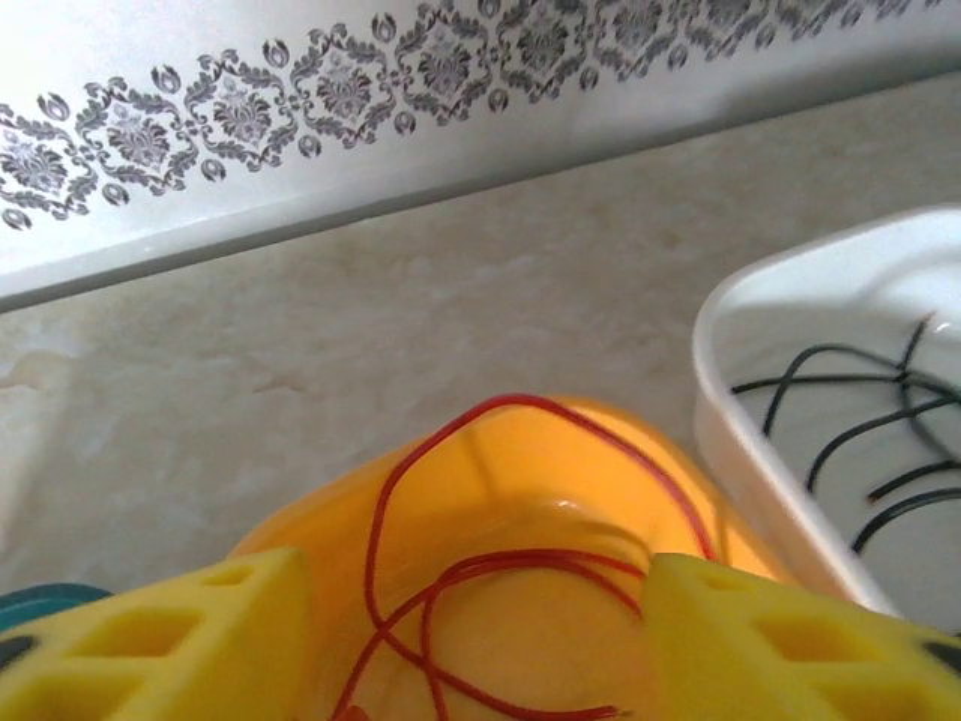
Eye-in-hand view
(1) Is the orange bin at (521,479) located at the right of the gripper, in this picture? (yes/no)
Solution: Yes.
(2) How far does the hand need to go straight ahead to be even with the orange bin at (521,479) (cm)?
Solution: Around 11.3 centimetres to go.
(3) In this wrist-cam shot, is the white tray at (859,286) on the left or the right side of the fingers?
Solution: The white tray at (859,286)? right.
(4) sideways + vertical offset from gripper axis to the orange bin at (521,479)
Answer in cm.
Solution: Move 1.8 centimetres to the right and 6.5 centimetres down.
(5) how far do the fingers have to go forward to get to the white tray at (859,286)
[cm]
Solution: About 17.3 centimetres along the axis.
